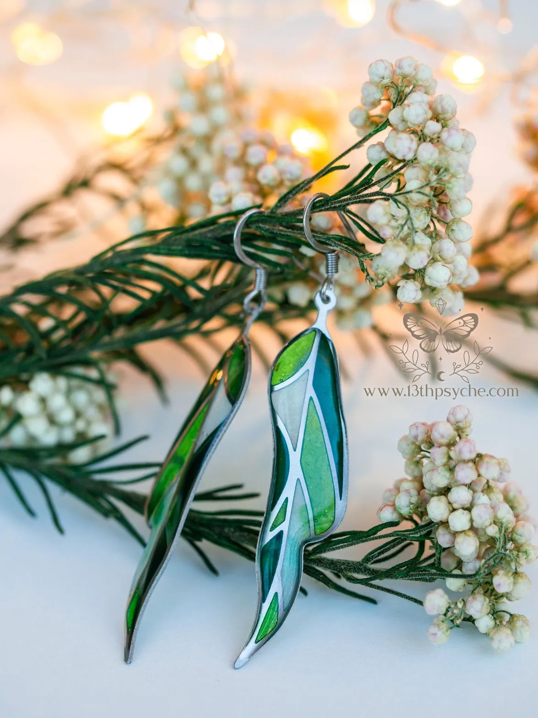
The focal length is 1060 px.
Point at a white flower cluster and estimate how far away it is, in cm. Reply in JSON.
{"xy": [418, 183], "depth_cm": 14.9}
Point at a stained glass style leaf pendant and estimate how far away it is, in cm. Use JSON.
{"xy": [192, 453], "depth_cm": 16.3}
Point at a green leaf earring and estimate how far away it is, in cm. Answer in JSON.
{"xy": [300, 459], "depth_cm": 15.7}
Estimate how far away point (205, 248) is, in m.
0.175
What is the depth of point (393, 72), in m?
0.153
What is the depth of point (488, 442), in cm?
20.4
